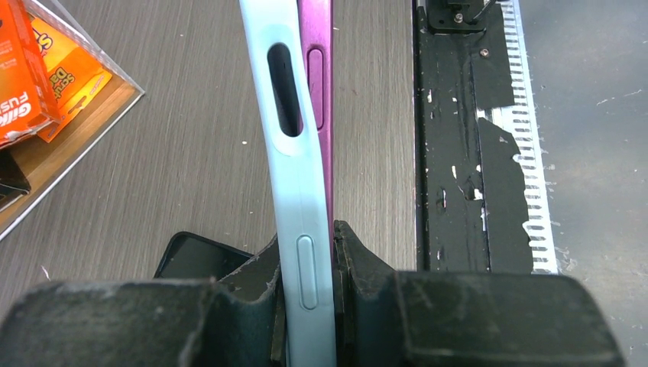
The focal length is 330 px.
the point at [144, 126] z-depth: 38 centimetres
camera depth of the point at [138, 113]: 38 centimetres
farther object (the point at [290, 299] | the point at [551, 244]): The point at [551, 244]
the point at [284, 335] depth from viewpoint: 8 centimetres
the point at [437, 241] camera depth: 34 centimetres
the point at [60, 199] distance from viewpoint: 36 centimetres
